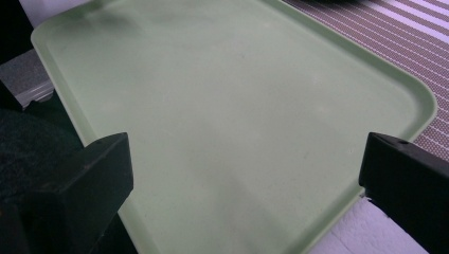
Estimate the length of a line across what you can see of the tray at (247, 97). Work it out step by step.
Physical size: about 29.2 cm
Edges: (75, 126), (425, 126)
Size in pixels = 425 - 75 = 350 px
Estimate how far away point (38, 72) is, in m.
1.240
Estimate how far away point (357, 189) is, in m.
0.165
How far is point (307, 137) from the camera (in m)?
0.198
